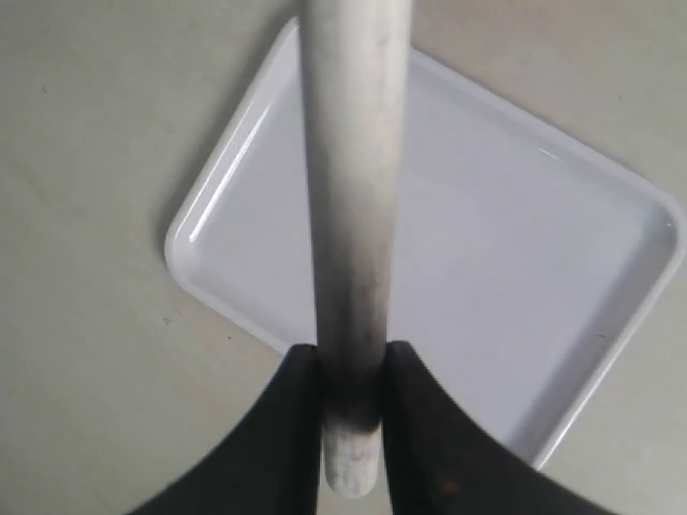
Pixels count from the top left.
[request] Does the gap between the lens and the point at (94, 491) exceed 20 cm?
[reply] yes
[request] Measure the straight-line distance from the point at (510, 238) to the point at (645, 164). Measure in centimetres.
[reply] About 8.4 cm.
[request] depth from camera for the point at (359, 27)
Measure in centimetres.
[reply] Somewhere near 6.7 cm.
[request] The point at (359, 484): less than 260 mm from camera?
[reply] yes
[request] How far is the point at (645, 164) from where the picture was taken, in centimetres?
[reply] About 30.0 cm.
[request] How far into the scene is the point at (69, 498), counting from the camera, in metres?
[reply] It's roughly 0.356 m from the lens.
